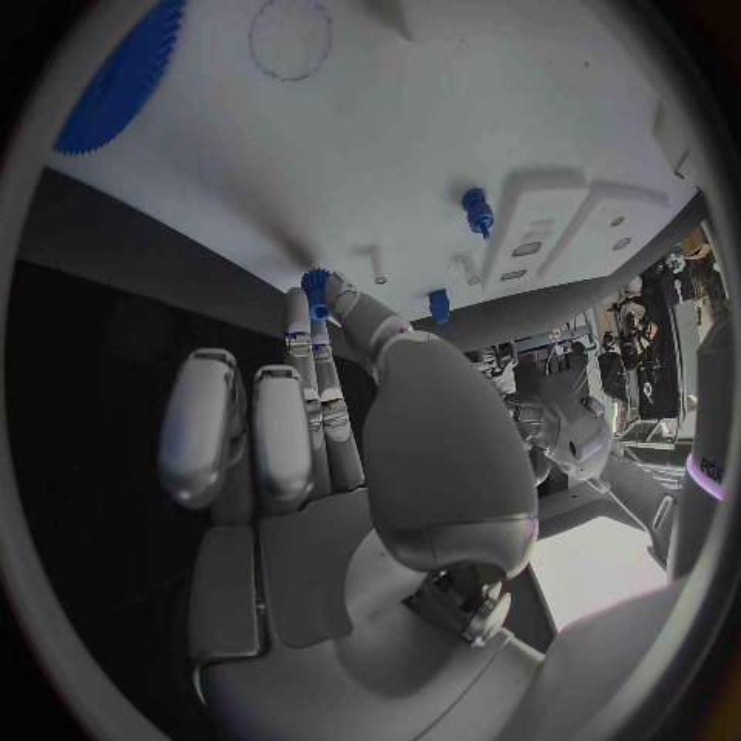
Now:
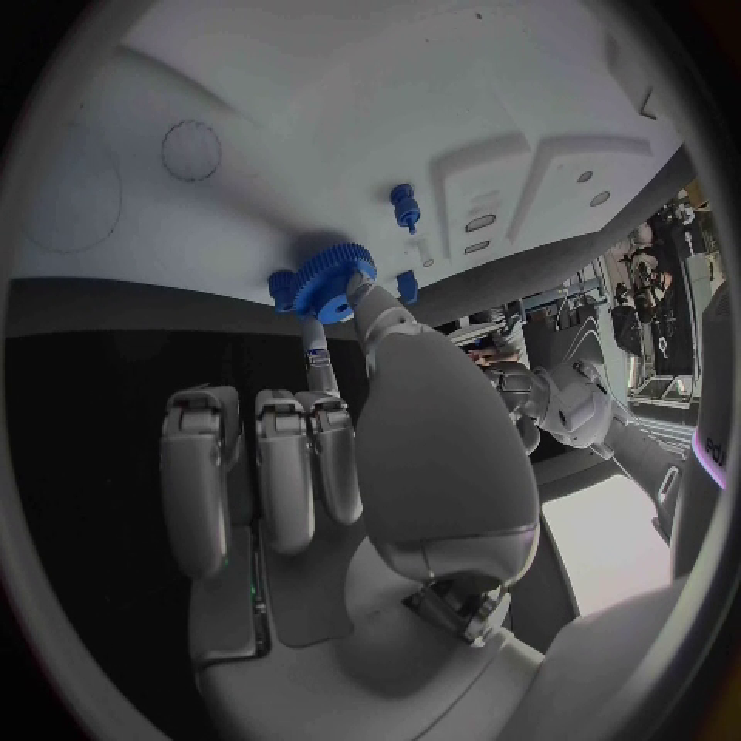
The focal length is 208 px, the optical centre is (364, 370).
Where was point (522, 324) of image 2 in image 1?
[513, 367]
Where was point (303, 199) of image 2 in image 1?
[383, 166]
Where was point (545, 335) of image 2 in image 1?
[535, 378]
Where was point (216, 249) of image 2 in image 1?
[258, 195]
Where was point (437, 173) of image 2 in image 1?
[511, 188]
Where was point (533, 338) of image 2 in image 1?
[523, 381]
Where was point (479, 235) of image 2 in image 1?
[520, 262]
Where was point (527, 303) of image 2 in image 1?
[519, 346]
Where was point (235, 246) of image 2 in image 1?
[282, 199]
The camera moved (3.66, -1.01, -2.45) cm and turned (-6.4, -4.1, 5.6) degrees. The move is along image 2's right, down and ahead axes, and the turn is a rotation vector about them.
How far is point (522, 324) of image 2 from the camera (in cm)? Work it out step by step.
In image 1: (513, 367)
Lens distortion: too large to triangulate
Depth ≈ 111.8 cm
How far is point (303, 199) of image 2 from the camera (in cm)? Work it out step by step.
In image 1: (383, 166)
Lens distortion: too large to triangulate
Depth ≈ 8.9 cm
